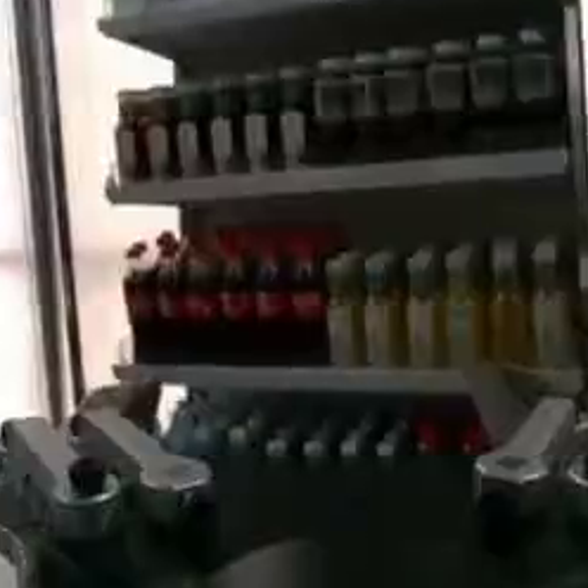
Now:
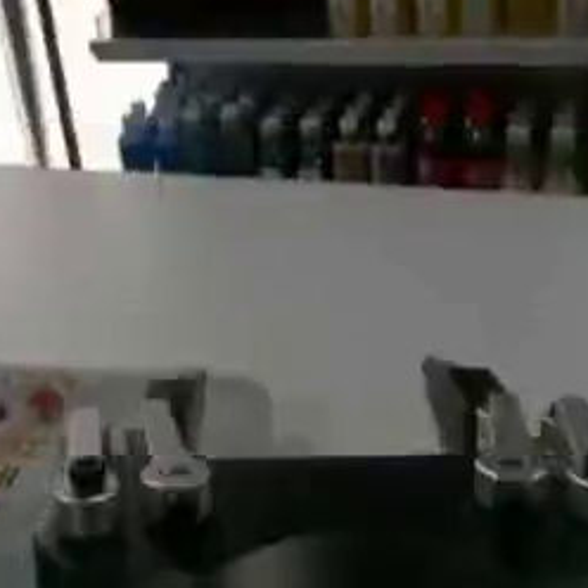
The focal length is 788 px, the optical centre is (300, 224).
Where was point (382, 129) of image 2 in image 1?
[382, 452]
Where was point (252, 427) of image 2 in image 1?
out of view
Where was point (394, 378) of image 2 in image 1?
out of view
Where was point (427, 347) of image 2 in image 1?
out of view
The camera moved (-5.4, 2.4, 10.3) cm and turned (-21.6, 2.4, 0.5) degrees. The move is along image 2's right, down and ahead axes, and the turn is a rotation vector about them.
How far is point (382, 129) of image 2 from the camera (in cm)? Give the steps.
In image 1: (382, 452)
Lens distortion: small
Corrected for the turn = (382, 452) rotated by (21.6, -2.4, -0.5) degrees = (347, 148)
Parallax in x = 347 - 382 = -35 px
Pixels from centre = 347 - 300 = 47 px
Depth = (focal length · move right - pixels from centre · move ahead) / parallax = (788 · (-5.4) - 47 · 10.3) / (-35) = (-4255.2 - 484.1) / (-35) = -4739.3 / (-35) = 135.4 cm
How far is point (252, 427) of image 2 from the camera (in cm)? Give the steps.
In image 1: out of view, so can't triangulate
Depth ≈ 34.5 cm
